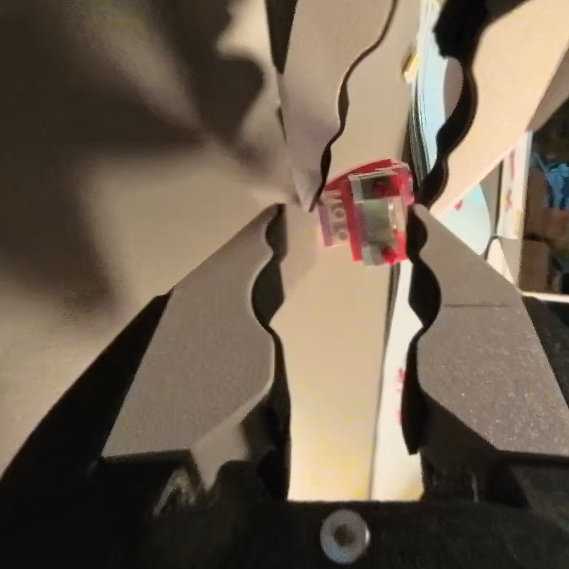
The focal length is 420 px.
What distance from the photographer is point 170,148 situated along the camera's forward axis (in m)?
0.143

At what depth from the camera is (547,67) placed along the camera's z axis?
0.343ft

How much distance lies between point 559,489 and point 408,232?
0.256 ft

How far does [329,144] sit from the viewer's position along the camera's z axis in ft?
0.461

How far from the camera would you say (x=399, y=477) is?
315 mm

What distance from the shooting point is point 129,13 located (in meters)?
0.126

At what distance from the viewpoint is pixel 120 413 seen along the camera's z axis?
7.6 centimetres

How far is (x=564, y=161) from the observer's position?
4.136 metres

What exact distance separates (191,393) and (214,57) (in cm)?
12.4

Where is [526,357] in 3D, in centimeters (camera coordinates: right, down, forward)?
(4.6, 1.3, 7.4)

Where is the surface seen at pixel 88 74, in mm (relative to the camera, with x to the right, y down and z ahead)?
(-53, -60, 121)

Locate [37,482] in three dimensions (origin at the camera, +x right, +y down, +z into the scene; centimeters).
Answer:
(-3.4, 2.7, 6.9)

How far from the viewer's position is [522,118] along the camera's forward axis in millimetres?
117

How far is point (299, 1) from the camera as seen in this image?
0.350ft
